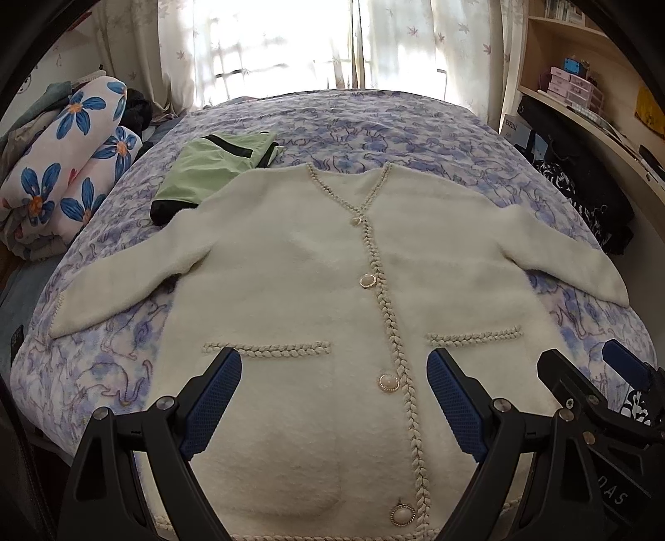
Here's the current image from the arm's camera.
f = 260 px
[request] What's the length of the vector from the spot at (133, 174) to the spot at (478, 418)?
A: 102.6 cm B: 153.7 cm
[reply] A
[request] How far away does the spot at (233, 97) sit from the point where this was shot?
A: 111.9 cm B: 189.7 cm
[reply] A
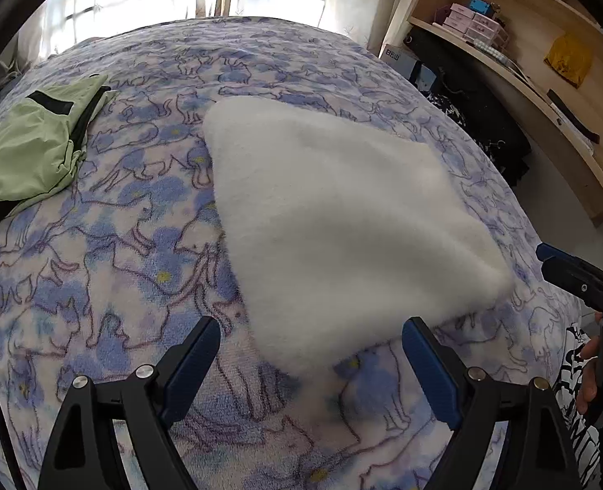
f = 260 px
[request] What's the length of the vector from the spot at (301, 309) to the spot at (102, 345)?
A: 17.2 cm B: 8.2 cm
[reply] A
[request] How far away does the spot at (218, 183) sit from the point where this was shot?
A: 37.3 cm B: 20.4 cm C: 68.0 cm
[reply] B
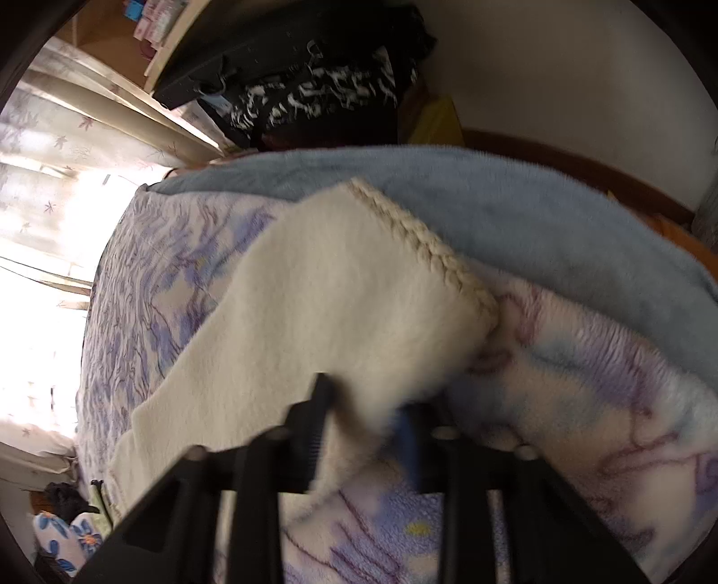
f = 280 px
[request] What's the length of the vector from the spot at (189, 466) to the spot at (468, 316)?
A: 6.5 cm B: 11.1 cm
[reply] B
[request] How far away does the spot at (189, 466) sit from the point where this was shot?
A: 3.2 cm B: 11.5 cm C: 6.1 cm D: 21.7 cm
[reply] C
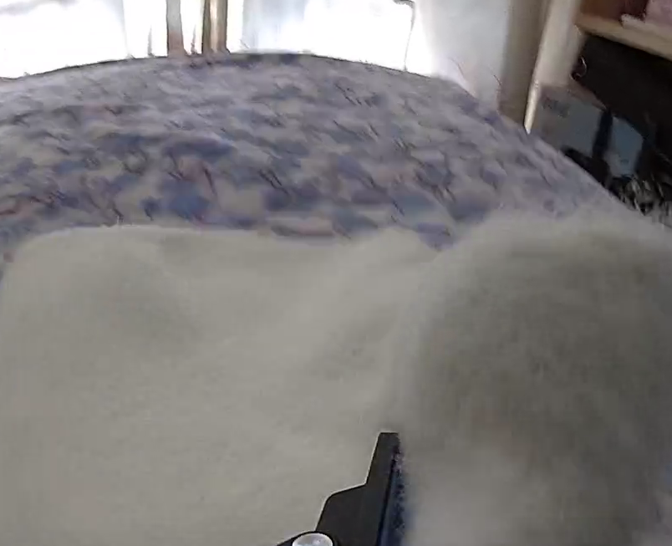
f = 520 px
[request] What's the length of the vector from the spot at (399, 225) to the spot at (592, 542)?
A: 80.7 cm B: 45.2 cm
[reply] B
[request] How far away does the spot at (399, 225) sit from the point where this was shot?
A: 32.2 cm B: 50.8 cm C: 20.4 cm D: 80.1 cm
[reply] B
